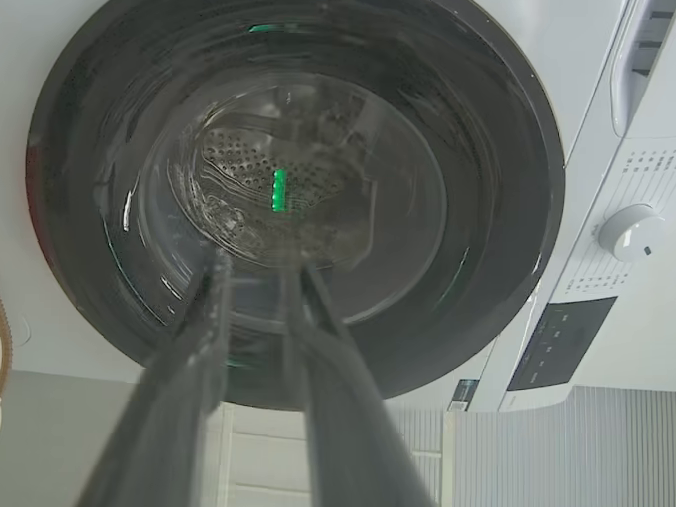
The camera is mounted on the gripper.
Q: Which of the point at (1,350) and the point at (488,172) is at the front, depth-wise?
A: The point at (488,172) is closest.
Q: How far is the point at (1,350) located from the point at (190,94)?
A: About 41.0cm.
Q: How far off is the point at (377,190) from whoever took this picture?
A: Roughly 50.5cm from the viewpoint.
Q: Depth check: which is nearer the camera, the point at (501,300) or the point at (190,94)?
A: The point at (190,94) is closer to the camera.
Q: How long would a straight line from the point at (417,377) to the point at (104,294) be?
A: Around 35.2cm.
